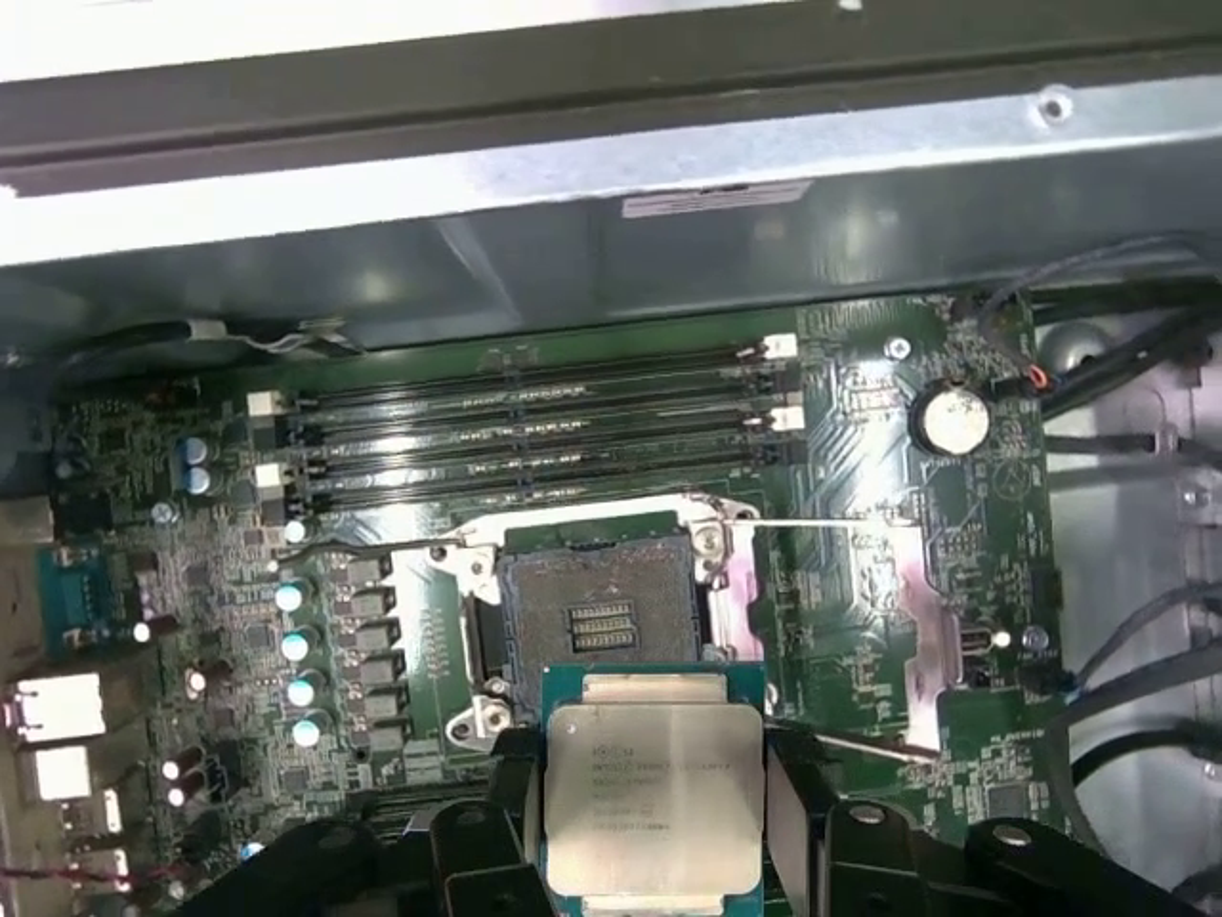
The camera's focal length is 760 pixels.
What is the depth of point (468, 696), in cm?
23.5
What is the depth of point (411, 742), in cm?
23.5
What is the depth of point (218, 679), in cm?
22.8
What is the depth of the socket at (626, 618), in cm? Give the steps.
Physical span: about 5.8 cm
Edge pixels: (508, 634), (698, 609)
Span in pixels = sqrt((698 - 508)^2 + (634 - 609)^2) = 192 px
Distance = focal length * physical span / span in pixels = 760 * 5.8 / 192 = 23.0 cm
